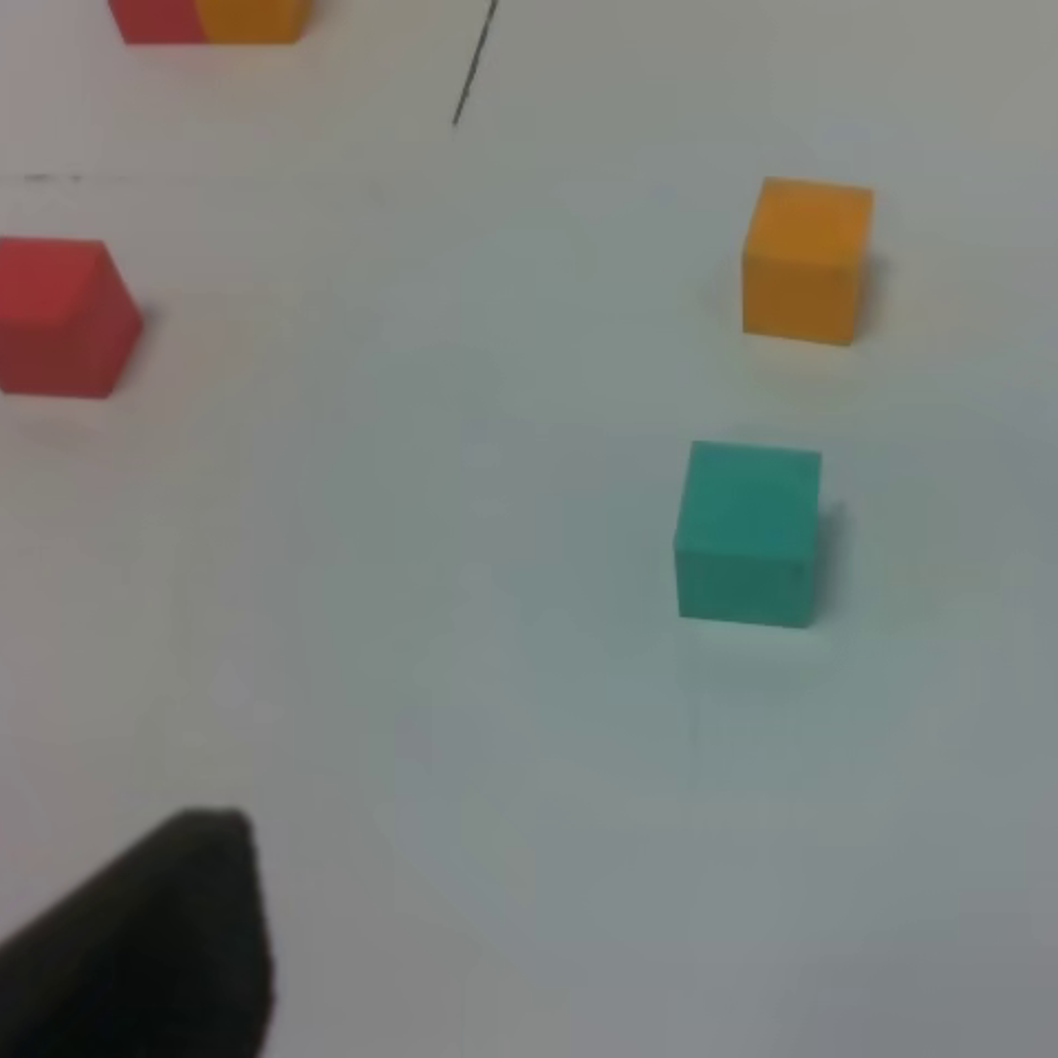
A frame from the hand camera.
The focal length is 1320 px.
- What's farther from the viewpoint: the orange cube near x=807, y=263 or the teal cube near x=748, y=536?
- The farther one is the orange cube.
